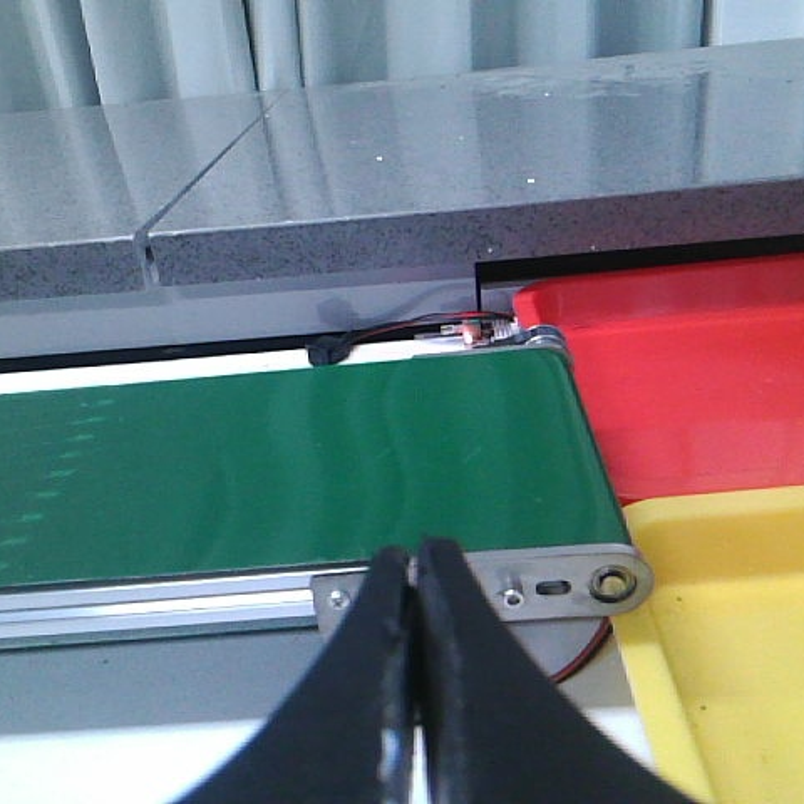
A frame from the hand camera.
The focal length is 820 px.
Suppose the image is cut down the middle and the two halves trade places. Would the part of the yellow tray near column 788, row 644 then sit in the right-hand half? no
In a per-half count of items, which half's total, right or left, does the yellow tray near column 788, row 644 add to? right
